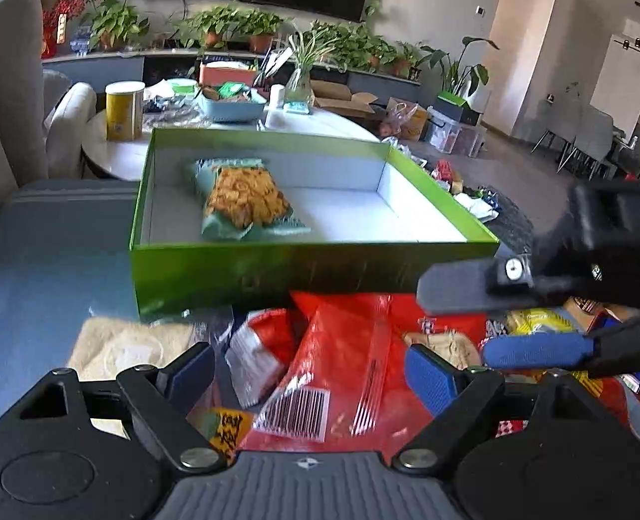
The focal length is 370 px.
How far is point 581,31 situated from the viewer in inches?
114.60

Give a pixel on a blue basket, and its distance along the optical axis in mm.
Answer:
(233, 105), 778 mm

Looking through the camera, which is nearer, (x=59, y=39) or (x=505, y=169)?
(x=59, y=39)

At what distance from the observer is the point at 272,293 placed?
0.212 m

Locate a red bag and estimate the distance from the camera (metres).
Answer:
(342, 367), 0.156 metres

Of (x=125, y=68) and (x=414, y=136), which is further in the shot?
(x=414, y=136)

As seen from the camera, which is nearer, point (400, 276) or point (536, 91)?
point (400, 276)

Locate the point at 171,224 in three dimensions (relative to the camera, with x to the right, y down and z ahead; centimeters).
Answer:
(-12.3, -2.9, 29.3)

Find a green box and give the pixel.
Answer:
(307, 271)

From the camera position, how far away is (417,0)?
220.7 centimetres

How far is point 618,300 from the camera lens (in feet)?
0.264

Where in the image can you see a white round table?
(218, 127)

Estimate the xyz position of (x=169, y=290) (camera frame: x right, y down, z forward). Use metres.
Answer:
(-0.080, 0.016, 0.187)

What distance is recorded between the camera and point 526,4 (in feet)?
9.084

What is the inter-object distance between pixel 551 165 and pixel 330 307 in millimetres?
4266

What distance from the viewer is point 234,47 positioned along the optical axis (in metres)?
1.856

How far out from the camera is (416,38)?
2.418 m

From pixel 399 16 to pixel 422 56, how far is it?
1.214 ft

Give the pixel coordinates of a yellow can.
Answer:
(123, 109)

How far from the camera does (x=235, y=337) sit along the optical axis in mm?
190

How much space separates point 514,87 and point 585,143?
3.272 ft

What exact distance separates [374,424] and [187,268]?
0.387 feet
